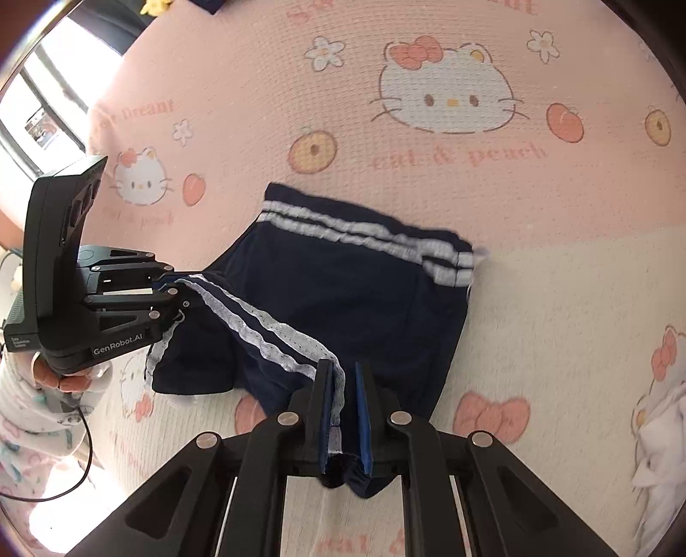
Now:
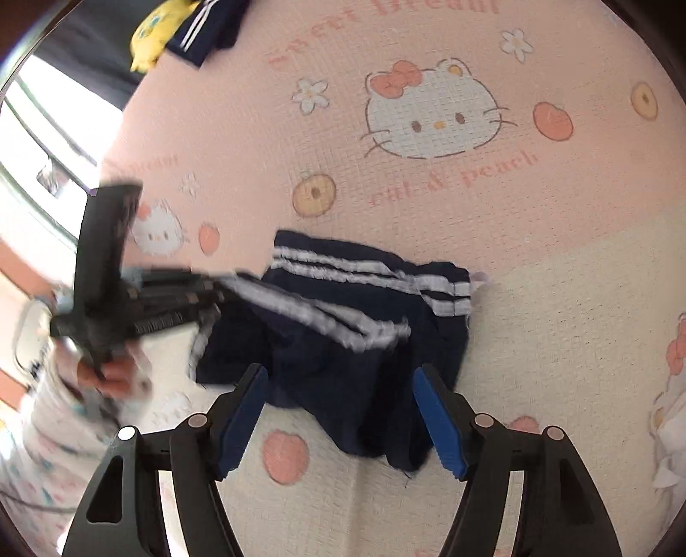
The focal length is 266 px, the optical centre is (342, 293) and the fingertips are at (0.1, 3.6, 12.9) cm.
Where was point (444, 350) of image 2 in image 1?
[443, 318]
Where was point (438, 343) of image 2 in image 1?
[437, 311]
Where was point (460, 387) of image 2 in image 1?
[455, 358]
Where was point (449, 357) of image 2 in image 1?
[448, 326]
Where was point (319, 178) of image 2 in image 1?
[320, 135]
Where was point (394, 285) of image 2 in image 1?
[391, 250]
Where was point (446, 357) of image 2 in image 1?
[444, 326]
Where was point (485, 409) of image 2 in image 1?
[477, 385]
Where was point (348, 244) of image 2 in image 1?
[344, 204]
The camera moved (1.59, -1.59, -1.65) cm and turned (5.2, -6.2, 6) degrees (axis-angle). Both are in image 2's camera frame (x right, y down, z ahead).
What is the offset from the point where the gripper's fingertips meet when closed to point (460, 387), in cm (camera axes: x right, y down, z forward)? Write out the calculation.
Same point in image 1: (455, 358)
Lens distortion: too large to triangulate
Depth ~ 18.1 cm
Right of the camera ~ 9.1 cm
Down from the camera ~ 7.2 cm
From the fingertips = (right, down, depth) - fingertips = (9.1, 7.2, 18.1) - (0.1, 3.6, 12.9) = (9.0, 3.6, 5.2) cm
Between the fingers? no
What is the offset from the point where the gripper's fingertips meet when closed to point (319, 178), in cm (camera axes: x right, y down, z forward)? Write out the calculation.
Same point in image 1: (320, 135)
Lens distortion: too large to triangulate
Depth ~ 31.4 cm
Right of the camera ~ -3.0 cm
Down from the camera ~ -14.7 cm
From the fingertips = (right, down, depth) - fingertips = (-3.0, -14.7, 31.4) - (0.1, 3.6, 12.9) = (-3.1, -18.3, 18.5) cm
Between the fingers? no
